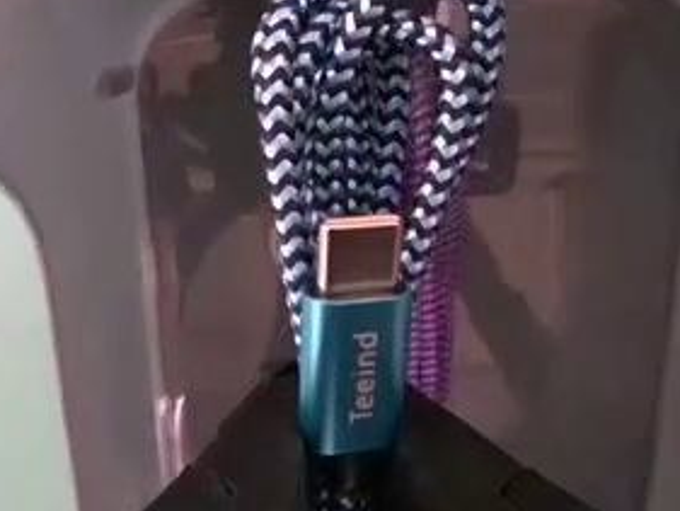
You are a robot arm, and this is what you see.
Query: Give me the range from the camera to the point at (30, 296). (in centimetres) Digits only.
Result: 17.3
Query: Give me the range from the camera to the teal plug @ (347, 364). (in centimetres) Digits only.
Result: 8.4
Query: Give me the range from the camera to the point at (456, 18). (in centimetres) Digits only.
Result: 8.8
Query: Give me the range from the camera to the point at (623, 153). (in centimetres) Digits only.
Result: 17.5
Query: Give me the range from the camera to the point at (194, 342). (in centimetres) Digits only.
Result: 18.1
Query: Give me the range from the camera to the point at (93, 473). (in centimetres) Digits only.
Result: 18.9
